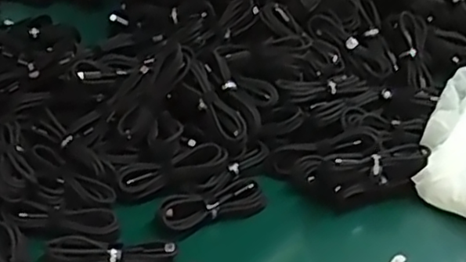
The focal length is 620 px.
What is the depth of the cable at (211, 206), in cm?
58.5
